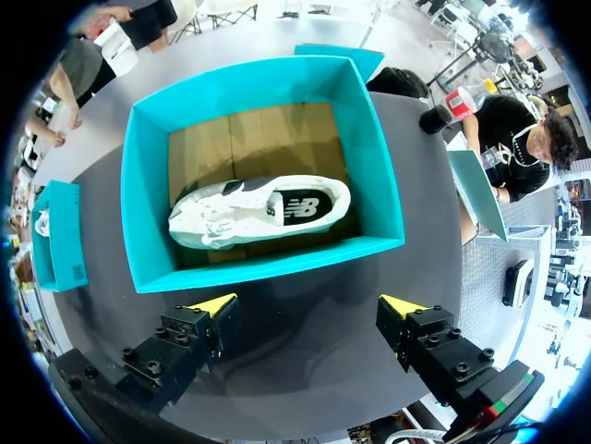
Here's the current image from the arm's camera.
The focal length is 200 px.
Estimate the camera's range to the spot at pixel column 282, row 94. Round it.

Roughly 30cm from the viewpoint.

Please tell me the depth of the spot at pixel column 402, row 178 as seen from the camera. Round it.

It's about 38cm away.

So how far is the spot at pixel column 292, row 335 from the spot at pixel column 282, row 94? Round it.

The distance is about 47cm.

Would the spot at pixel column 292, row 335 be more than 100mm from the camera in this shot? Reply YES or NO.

YES

